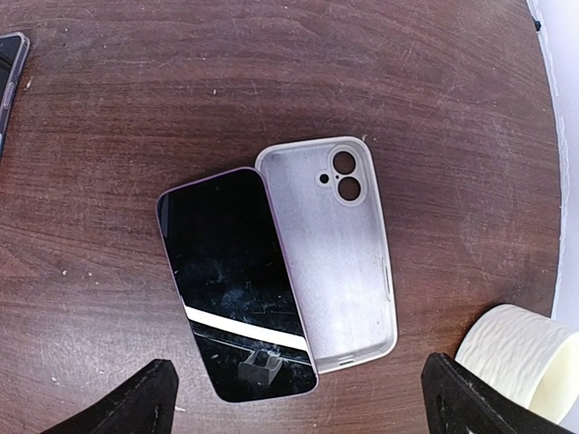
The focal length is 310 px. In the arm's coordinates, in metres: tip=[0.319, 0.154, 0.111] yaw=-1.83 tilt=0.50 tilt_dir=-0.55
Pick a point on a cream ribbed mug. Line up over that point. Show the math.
Cream ribbed mug: pixel (521, 356)
Where the gripper would land: (276, 317)
Gap right in the image ≈ 0.165 m
Gap up in the image ≈ -0.043 m
Image right, in the arm's axes = (cos(yaw), sin(yaw)) = (cos(-1.83), sin(-1.83)) = (-0.256, -0.967)
Image up, in the arm's axes = (-sin(yaw), cos(yaw)) = (0.967, -0.256)
Move = gap right × image right + gap up × image up = 0.165 × (-0.256, -0.967) + (-0.043) × (0.967, -0.256) = (-0.084, -0.149) m
New position = tip + move = (0.319, 0.154) + (-0.084, -0.149) = (0.235, 0.005) m
Length of the move = √((-0.084)² + (-0.149)²) = 0.171 m
Lined up to begin with (within 0.02 m)? 0.171 ≥ 0.02, so no
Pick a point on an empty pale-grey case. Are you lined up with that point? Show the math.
Empty pale-grey case: pixel (330, 254)
Where the gripper would land: (276, 317)
Gap right in the image ≈ 0.036 m
Gap up in the image ≈ 0.034 m
Image right, in the arm's axes = (cos(yaw), sin(yaw)) = (cos(-1.83), sin(-1.83)) = (-0.256, -0.967)
Image up, in the arm's axes = (-sin(yaw), cos(yaw)) = (0.967, -0.256)
Move = gap right × image right + gap up × image up = 0.036 × (-0.256, -0.967) + 0.034 × (0.967, -0.256) = (0.024, -0.044) m
New position = tip + move = (0.319, 0.154) + (0.024, -0.044) = (0.343, 0.110) m
Length of the move = √(0.024² + (-0.044)²) = 0.050 m
Lined up (within 0.02 m)? 0.050 ≥ 0.02, so no
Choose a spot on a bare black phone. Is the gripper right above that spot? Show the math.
Bare black phone: pixel (236, 280)
Where the gripper would land: (276, 317)
Gap right in the image ≈ -0.022 m
Gap up in the image ≈ 0.022 m
Image right, in the arm's axes = (cos(yaw), sin(yaw)) = (cos(-1.83), sin(-1.83)) = (-0.256, -0.967)
Image up, in the arm's axes = (-sin(yaw), cos(yaw)) = (0.967, -0.256)
Move = gap right × image right + gap up × image up = -0.022 × (-0.256, -0.967) + 0.022 × (0.967, -0.256) = (0.027, 0.016) m
New position = tip + move = (0.319, 0.154) + (0.027, 0.016) = (0.346, 0.170) m
Length of the move = √(0.027² + 0.016²) = 0.031 m
Lined up (within 0.02 m)? 0.031 ≥ 0.02, so no
